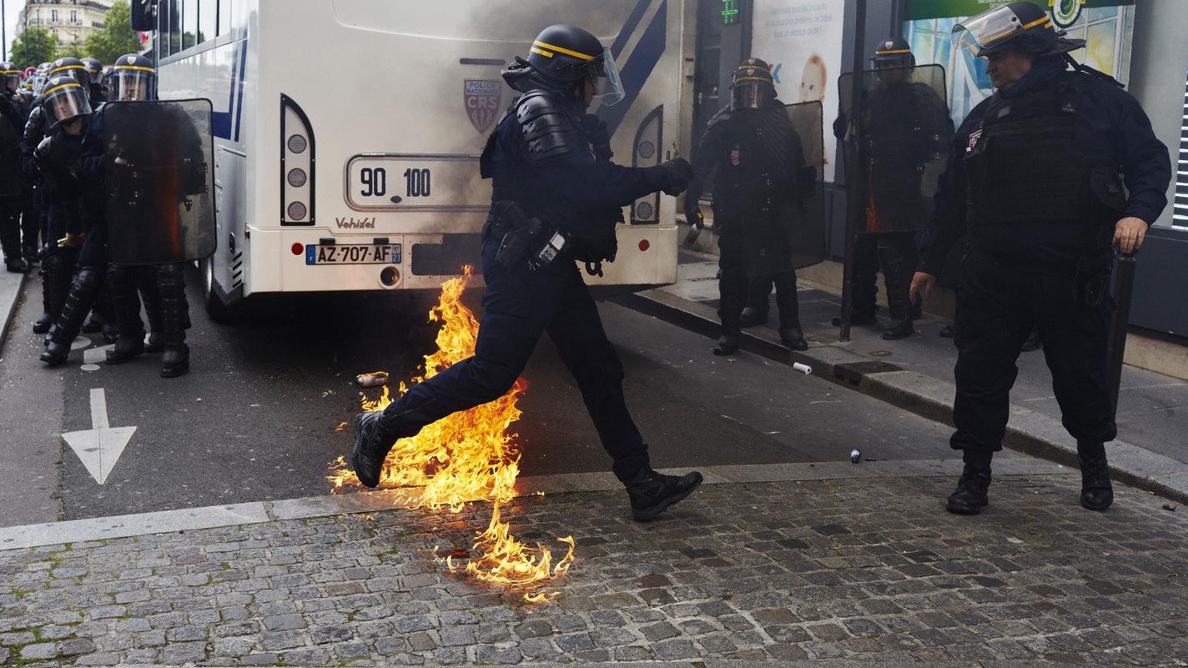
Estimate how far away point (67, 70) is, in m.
8.906
